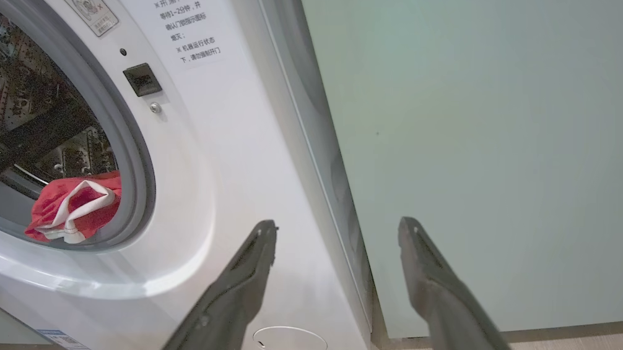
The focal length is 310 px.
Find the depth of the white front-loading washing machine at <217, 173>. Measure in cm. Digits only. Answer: 26.8
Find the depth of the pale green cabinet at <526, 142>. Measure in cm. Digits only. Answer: 21.7
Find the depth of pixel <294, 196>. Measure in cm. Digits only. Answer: 27.1
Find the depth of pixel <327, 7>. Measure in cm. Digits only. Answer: 18.4
